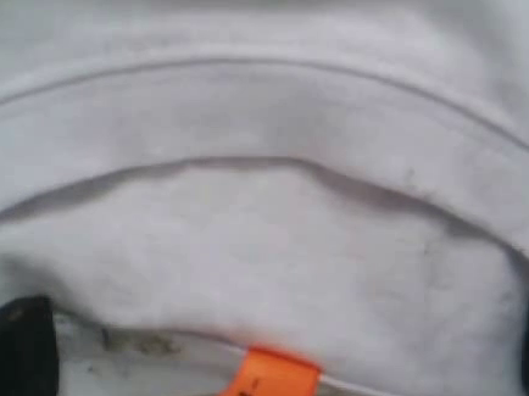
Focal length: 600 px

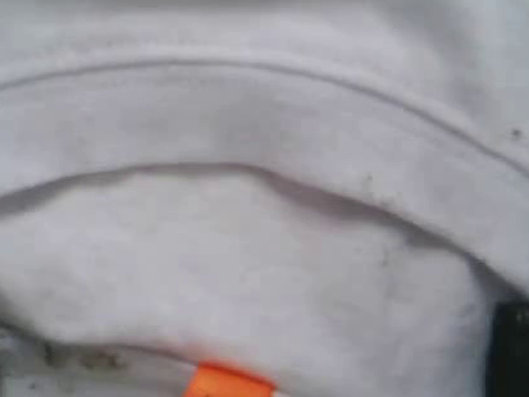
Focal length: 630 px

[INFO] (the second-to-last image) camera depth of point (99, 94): 110 millimetres
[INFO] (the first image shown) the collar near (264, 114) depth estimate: 110 millimetres
